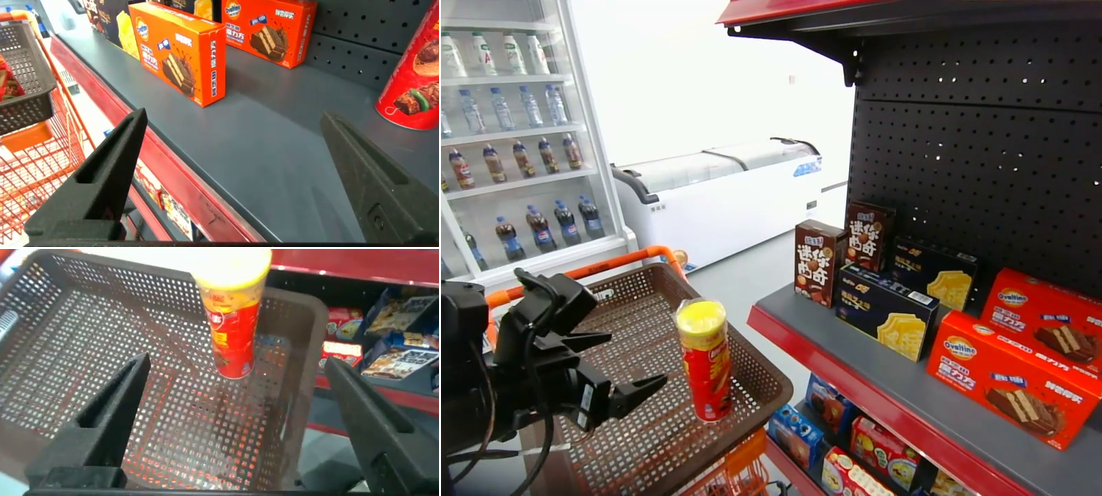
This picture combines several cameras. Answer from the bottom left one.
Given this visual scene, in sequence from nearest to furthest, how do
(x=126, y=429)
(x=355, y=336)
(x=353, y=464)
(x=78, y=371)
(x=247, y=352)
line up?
(x=126, y=429) → (x=247, y=352) → (x=78, y=371) → (x=355, y=336) → (x=353, y=464)

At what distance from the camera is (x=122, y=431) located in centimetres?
9.7

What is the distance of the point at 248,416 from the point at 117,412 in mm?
276

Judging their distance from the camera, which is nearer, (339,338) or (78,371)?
(78,371)

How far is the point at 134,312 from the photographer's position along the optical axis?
428mm

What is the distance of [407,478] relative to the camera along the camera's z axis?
2.80 inches

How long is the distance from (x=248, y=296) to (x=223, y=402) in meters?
0.202

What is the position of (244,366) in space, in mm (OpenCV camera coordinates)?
(34, -14, 325)

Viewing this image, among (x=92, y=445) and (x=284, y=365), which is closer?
(x=92, y=445)

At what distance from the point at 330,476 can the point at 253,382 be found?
2.577 ft

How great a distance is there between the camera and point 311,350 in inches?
11.74

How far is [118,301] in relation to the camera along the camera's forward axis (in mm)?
436

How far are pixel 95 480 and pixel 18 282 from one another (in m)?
0.513

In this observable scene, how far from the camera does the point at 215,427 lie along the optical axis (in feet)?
1.146

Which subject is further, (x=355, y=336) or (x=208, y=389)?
(x=355, y=336)

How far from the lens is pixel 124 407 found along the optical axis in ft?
0.324

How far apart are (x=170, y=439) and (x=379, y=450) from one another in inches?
11.95

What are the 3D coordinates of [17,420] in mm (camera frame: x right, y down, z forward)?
(-345, 76, 377)

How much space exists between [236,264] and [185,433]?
10.03 inches

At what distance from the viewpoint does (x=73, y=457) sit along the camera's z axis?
7.0cm

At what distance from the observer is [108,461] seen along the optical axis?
0.082 meters

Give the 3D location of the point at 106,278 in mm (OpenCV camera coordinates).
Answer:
(-205, -176, 403)

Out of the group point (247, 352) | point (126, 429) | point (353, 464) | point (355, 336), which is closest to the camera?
point (126, 429)
